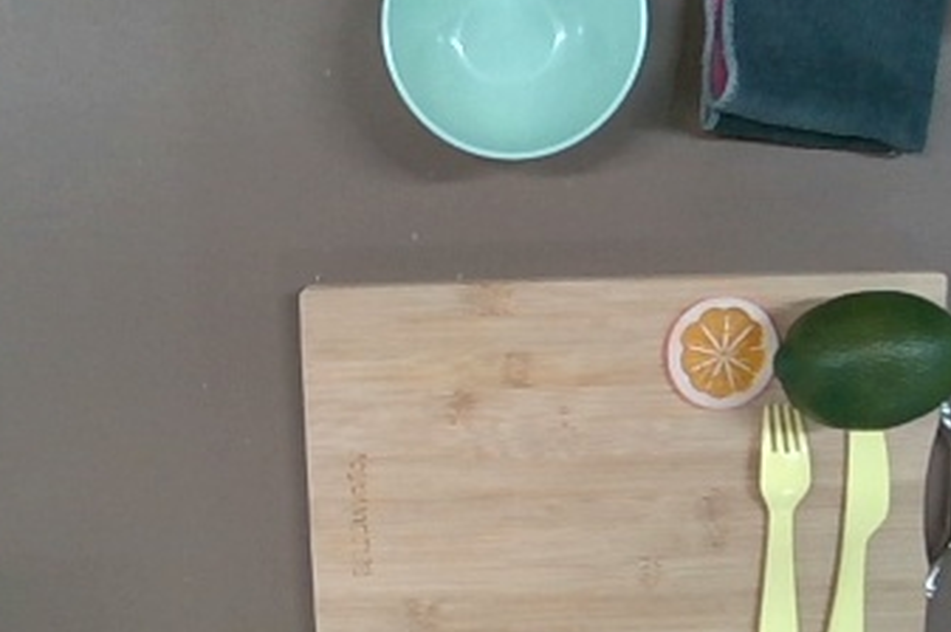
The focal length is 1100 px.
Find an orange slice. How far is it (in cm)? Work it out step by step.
Position in the image: (726, 339)
Endpoints: (722, 297), (722, 407)
Apparent size = 407 − 297 = 110 px
True size ≈ 5.6 cm
Distance = focal length × true size ÷ apparent size = 1100 × 5.6 ÷ 110 = 56.0 cm
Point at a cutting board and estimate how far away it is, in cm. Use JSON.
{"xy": [537, 529], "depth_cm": 57.7}
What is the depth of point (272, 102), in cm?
55.1
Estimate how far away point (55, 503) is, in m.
0.592
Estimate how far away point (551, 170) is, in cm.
55.5
